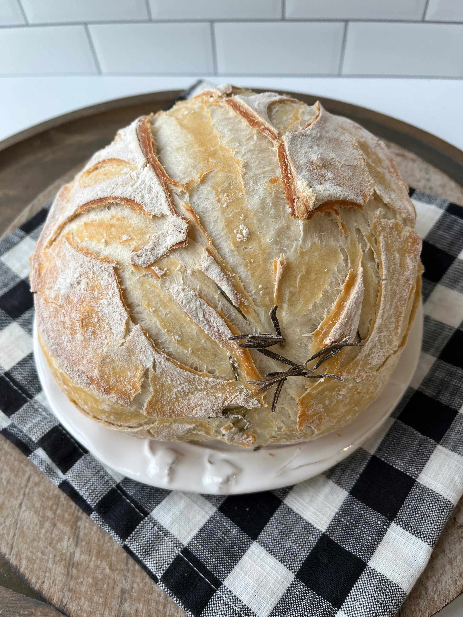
would the rosemary sprig at (294, 367) be more than 10 centimeters across
Yes or no? -> no
What's the physical length of the white subway tile at (279, 47)? -> That's around 13 centimeters.
